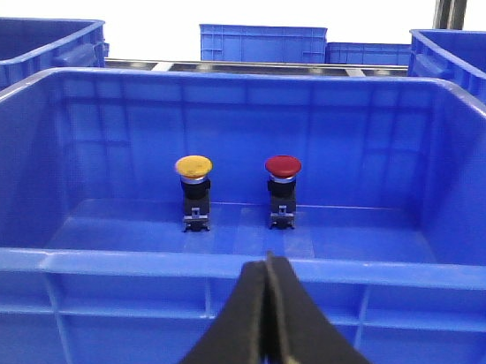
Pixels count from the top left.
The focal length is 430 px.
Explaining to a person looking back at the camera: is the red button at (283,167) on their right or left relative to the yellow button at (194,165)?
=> Left.
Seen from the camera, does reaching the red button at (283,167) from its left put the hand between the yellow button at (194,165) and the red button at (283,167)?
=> Yes.
